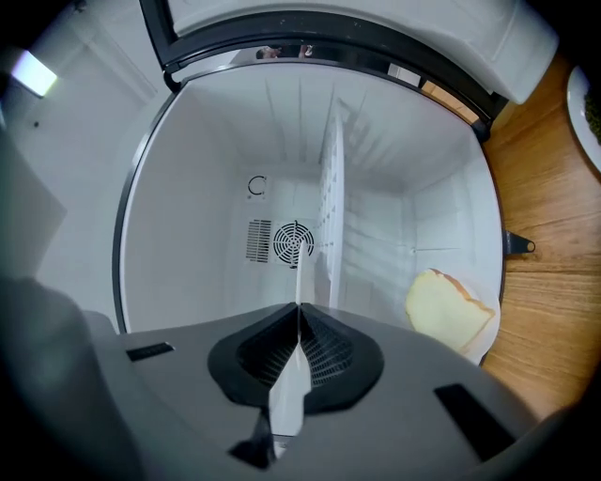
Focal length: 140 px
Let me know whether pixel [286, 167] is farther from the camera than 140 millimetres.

Yes.

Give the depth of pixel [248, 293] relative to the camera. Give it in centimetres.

Depth: 27.2 centimetres.

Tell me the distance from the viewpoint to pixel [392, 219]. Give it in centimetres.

It's roughly 29.1 centimetres from the lens.

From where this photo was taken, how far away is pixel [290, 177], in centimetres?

Close to 29.5 centimetres.

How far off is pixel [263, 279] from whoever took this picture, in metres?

The depth is 0.276 metres.

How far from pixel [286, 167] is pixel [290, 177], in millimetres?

I get 22 millimetres.

